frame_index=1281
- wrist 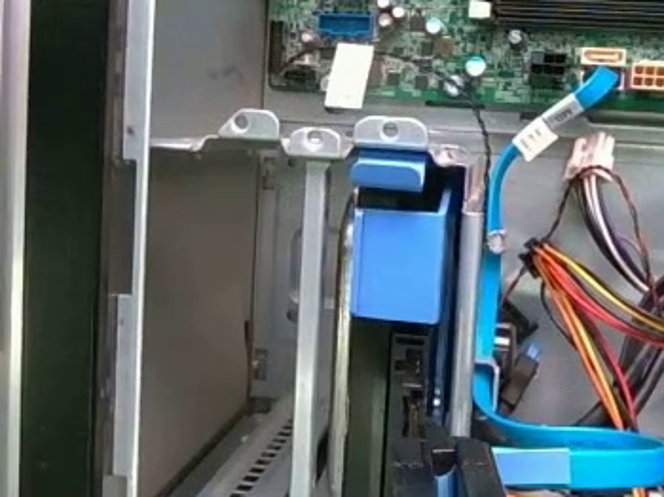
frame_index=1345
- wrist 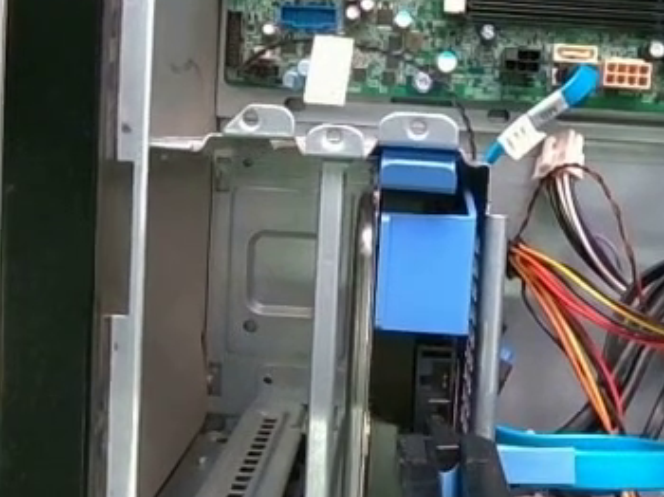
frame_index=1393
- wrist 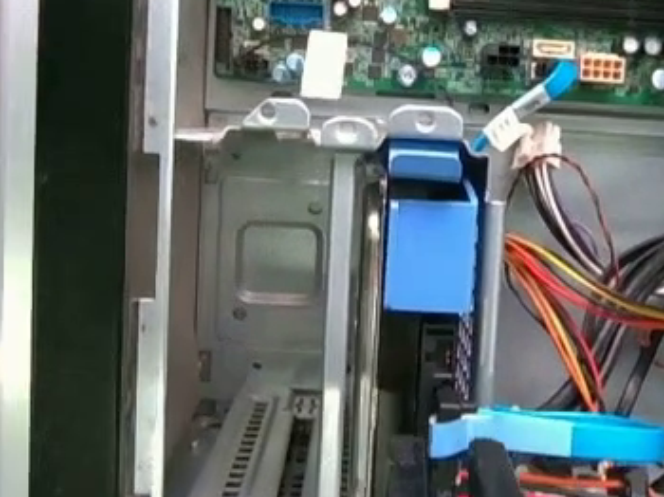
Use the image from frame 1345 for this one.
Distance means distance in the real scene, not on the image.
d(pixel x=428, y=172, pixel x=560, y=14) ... 6 inches
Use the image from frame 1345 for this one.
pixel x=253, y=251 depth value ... 13 inches
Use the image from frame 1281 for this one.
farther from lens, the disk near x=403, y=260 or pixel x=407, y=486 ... the disk near x=403, y=260
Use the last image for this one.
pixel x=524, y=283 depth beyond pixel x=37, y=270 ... 4 inches
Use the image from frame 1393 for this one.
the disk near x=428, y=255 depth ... 7 inches
